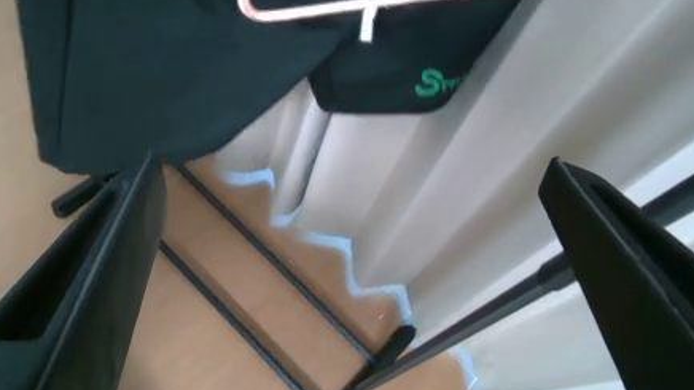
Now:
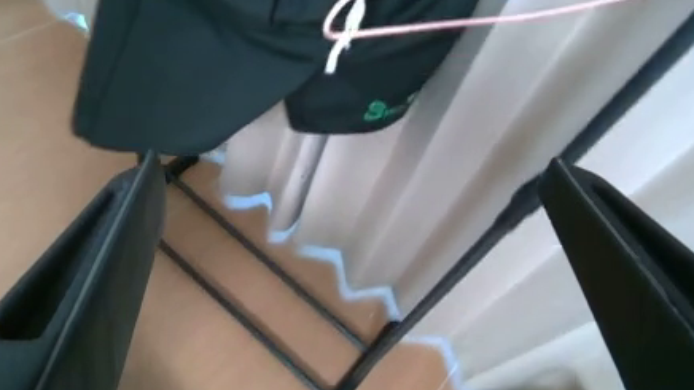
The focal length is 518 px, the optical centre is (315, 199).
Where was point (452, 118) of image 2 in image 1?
[488, 104]
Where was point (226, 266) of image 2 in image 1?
[219, 254]
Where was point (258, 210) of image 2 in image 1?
[259, 188]
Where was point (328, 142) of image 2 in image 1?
[332, 121]
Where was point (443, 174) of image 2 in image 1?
[472, 170]
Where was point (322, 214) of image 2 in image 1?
[328, 199]
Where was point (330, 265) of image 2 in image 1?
[336, 255]
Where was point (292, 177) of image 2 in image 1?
[293, 157]
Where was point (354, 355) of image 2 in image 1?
[358, 364]
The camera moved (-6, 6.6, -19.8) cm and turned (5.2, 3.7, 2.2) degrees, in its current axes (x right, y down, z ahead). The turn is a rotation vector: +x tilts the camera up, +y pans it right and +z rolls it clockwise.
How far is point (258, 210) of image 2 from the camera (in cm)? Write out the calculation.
In image 1: (259, 188)
Lens distortion: small
Corrected for the turn = (259, 188) rotated by (-5.2, -3.7, -2.2) degrees = (225, 238)
Parallax in x = 225 - 258 = -33 px
Pixels from centre = 225 - 315 = -90 px
Depth = (focal length · move right - pixels from centre · move ahead) / parallax = (518 · (-6) - (-90) · (-19.8)) / (-33) = (-3108 - 1782) / (-33) = -4890 / (-33) = 148.2 cm
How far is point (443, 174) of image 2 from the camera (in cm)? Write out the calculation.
In image 1: (472, 170)
Lens distortion: small
Corrected for the turn = (472, 170) rotated by (-5.2, -3.7, -2.2) degrees = (436, 212)
Parallax in y = 212 - 174 = 38 px
Pixels from centre = 212 - 199 = 13 px
Depth = (focal length · move down - pixels from centre · move ahead) / parallax = (518 · 6.6 - 13 · (-19.8)) / 38 = (3418.8 - (-257.4)) / 38 = 3676.2 / 38 = 96.7 cm
